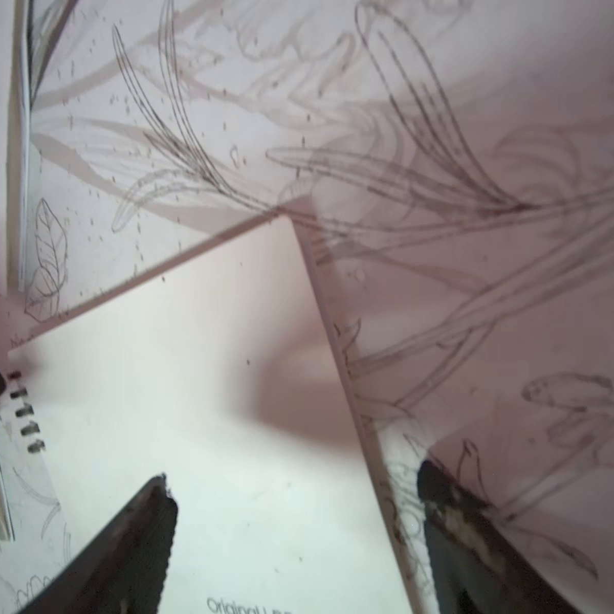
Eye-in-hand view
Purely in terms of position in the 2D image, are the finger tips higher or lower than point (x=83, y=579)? higher
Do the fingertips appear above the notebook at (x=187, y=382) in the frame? no
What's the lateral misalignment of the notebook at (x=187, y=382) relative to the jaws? 4.3 cm to the left
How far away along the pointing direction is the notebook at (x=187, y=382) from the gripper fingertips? 4.4 cm
